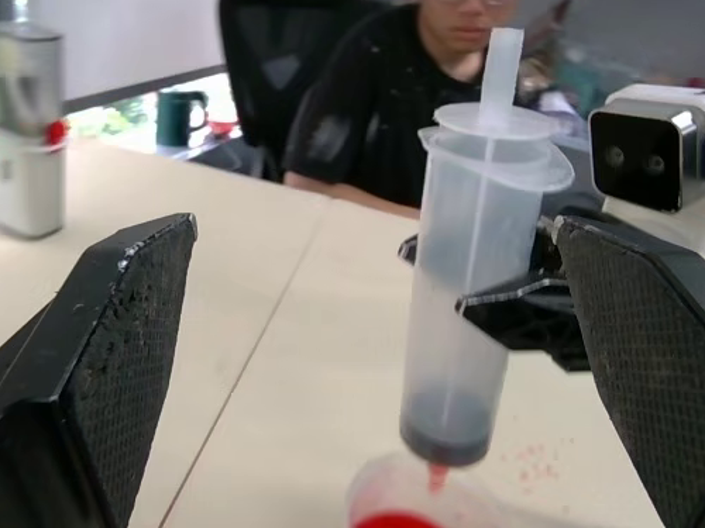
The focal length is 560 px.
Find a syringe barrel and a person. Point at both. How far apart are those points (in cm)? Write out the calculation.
Syringe barrel: at (477, 261), depth: about 19.6 cm
Person: at (434, 62), depth: about 88.0 cm
Offset in the image plane: about 26.6 cm
Depth offset = 88.0 - 19.6 = 68.4 cm
Distance = sqrt(offset in the image plane^2 + depth offset^2) = sqrt(26.6^2 + 68.4^2) = 73.4 cm
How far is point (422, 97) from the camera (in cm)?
88.6
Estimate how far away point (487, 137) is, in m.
0.18
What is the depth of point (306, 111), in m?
0.93
